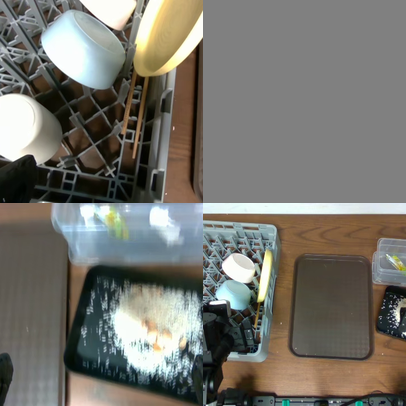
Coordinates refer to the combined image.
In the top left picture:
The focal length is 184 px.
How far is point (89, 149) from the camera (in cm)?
28.5
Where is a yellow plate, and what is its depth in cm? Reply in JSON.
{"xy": [174, 34], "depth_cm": 25.6}
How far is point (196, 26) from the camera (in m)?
0.17
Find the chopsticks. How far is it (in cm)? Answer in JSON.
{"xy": [139, 122], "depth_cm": 29.3}
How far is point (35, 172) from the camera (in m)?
0.10
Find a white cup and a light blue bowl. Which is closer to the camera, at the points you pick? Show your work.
White cup: pixel (20, 132), depth ≈ 17.2 cm
Light blue bowl: pixel (85, 48), depth ≈ 20.9 cm
Compare the depths: 17.2 < 20.9
Closer to the camera: white cup
